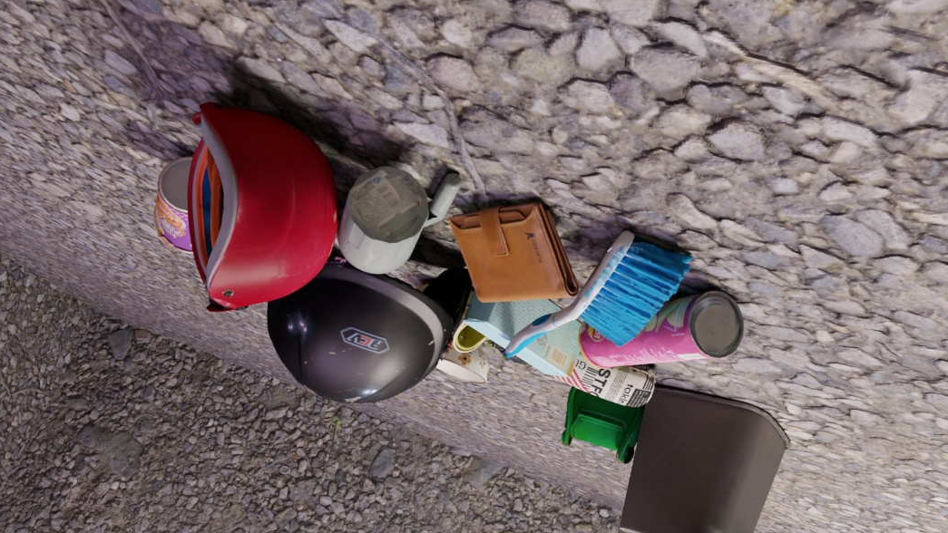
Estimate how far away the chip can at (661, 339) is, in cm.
92.4
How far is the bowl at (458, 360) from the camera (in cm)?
143.1
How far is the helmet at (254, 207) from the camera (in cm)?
87.7
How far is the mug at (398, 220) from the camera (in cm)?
84.5
